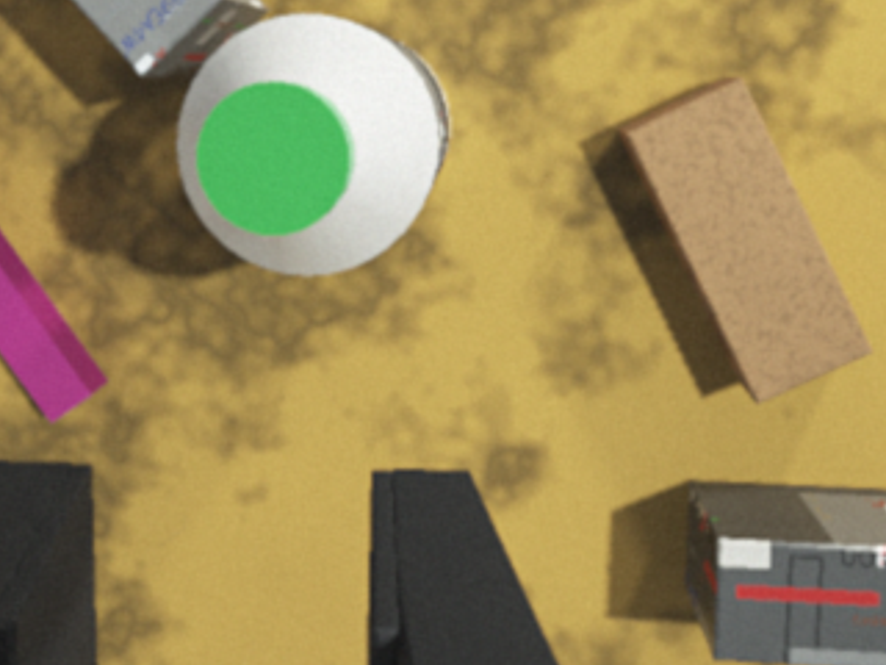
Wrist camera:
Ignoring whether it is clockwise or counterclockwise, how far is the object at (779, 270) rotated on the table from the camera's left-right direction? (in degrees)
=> 64
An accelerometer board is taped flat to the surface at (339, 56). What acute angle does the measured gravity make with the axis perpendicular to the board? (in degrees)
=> 62
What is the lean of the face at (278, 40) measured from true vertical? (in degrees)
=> 28
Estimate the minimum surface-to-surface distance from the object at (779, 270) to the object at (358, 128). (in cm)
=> 5.0
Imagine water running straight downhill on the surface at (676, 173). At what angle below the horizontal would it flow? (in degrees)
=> 0
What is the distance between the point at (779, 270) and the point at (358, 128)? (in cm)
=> 15.9
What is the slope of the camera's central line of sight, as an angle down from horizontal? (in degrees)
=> 79
